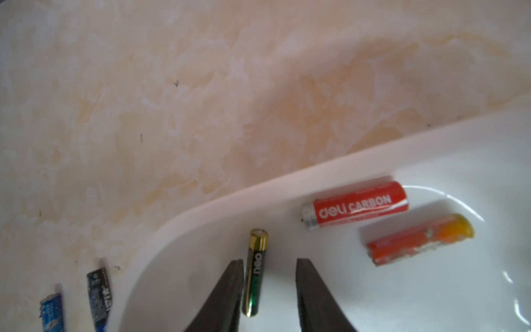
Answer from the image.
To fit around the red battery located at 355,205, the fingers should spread 14 mm.
